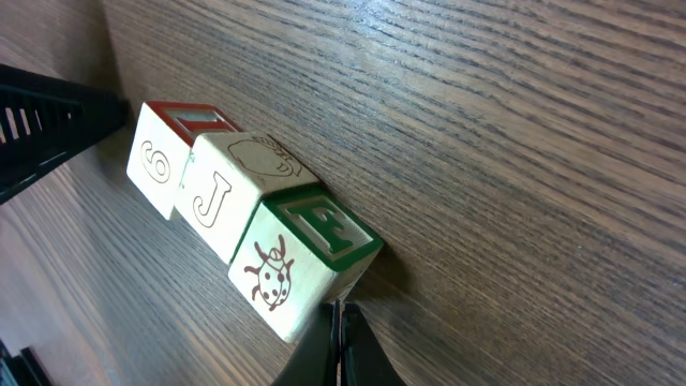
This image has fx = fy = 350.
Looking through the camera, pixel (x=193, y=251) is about 165 mm away.
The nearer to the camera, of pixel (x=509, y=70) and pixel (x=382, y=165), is pixel (x=509, y=70).
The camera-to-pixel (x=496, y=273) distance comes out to 95 mm.
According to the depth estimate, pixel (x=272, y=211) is 95 mm from the camera.
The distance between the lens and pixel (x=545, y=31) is 81 mm.
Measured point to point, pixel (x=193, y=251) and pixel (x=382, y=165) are 107 mm apart.
